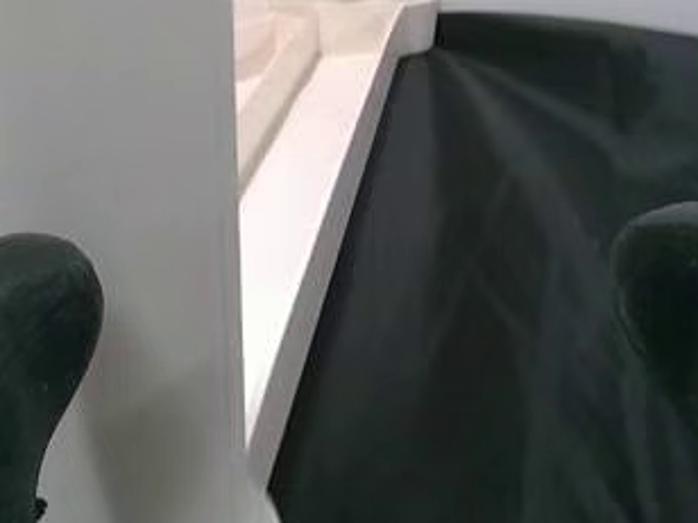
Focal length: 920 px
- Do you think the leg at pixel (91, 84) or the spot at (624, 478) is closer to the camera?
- The leg at pixel (91, 84)
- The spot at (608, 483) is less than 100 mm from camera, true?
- No
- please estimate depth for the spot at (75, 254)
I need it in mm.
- 94 mm
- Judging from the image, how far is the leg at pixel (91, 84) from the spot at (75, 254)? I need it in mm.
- 21 mm
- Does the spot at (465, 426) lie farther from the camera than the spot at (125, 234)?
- Yes
